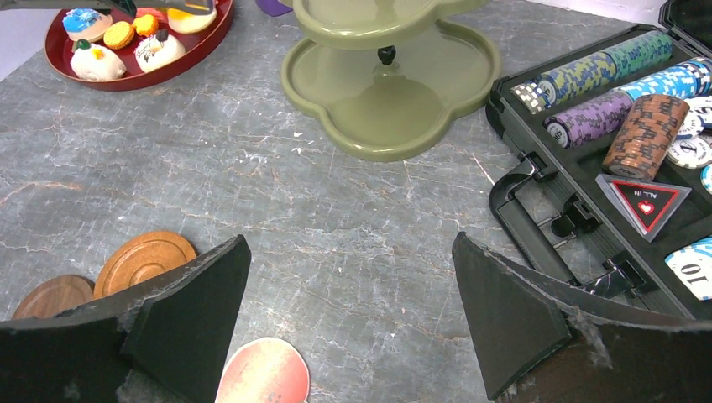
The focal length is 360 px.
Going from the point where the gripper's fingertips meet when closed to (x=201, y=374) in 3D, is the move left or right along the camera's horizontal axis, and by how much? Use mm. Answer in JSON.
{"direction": "left", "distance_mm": 42}

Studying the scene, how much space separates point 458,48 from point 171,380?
1.645 ft

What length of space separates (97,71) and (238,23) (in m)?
0.211

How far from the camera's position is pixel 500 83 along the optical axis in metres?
0.386

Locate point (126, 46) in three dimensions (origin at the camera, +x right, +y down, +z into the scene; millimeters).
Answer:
(-357, -245, 563)

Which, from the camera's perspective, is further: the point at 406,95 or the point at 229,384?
the point at 406,95

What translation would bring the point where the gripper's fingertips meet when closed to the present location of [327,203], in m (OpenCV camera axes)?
(-0.027, -0.016, 0.249)

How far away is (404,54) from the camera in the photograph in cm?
48.6

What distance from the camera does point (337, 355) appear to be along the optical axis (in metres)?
0.324

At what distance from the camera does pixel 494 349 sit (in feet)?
0.351

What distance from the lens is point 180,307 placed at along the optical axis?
0.297 ft

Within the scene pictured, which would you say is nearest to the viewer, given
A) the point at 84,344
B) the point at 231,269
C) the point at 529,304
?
the point at 84,344

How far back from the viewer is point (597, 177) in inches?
12.86

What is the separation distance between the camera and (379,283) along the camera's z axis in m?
0.351

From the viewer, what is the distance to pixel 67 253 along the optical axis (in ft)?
1.325

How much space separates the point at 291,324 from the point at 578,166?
0.995 ft

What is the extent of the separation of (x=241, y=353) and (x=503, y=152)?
342 millimetres

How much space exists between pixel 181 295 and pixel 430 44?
19.24 inches

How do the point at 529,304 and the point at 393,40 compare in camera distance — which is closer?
the point at 529,304

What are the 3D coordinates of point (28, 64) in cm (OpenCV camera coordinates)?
(-52.0, -22.2, 57.6)

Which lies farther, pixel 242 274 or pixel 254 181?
pixel 254 181

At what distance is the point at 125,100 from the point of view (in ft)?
1.683

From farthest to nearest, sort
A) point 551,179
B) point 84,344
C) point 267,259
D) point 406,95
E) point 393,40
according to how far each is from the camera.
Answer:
point 406,95
point 267,259
point 551,179
point 393,40
point 84,344

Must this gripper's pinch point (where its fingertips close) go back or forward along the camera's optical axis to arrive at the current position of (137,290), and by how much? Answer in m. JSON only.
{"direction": "back", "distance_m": 0.059}

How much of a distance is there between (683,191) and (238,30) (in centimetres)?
58.5

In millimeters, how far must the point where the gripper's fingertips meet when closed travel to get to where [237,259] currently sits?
45

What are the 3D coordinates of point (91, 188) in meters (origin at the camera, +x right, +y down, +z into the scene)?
(-0.325, -0.018, 0.444)
